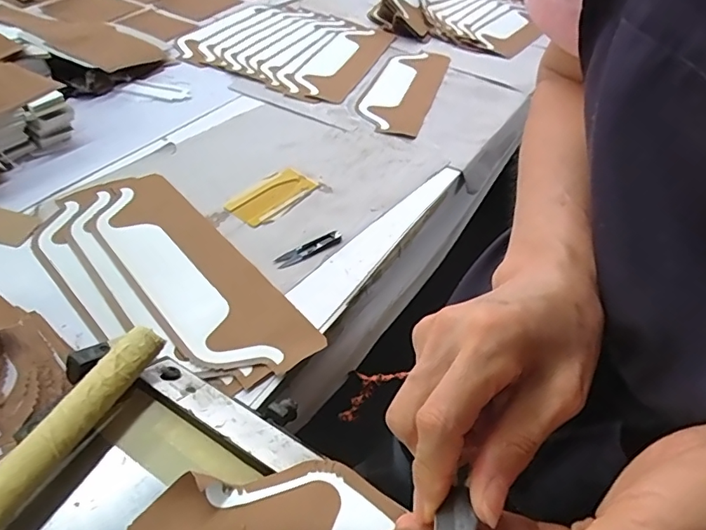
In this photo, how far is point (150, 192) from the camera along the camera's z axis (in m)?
0.733

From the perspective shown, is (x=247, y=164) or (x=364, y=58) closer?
(x=247, y=164)

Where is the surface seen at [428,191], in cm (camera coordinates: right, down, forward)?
(11.8, -11.7, 78.6)

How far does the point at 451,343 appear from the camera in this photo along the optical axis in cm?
20.9

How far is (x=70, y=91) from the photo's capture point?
35.77 inches

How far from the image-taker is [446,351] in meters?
0.209

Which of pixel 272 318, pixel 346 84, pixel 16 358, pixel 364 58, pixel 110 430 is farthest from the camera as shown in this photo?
pixel 364 58

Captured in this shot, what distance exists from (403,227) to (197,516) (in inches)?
19.16

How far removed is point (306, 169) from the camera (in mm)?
811

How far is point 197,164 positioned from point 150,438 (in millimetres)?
564

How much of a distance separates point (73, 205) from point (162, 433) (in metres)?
0.479

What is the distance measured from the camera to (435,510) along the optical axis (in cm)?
20.0

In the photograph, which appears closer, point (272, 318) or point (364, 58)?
point (272, 318)

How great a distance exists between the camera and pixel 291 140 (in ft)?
2.903

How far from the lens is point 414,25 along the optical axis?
4.236ft

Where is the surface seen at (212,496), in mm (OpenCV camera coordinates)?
(-88, 145, 307)

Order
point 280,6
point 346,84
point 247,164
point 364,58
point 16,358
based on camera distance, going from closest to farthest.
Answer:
point 16,358 → point 247,164 → point 346,84 → point 364,58 → point 280,6

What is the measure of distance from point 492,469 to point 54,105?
2.734ft

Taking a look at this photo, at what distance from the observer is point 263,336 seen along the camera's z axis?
0.556 m

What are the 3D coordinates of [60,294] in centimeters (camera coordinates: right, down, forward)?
(-35.6, 3.5, 59.1)

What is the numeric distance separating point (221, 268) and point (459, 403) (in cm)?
48.8

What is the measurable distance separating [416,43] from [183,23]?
1.968ft

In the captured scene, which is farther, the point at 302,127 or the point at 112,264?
the point at 302,127
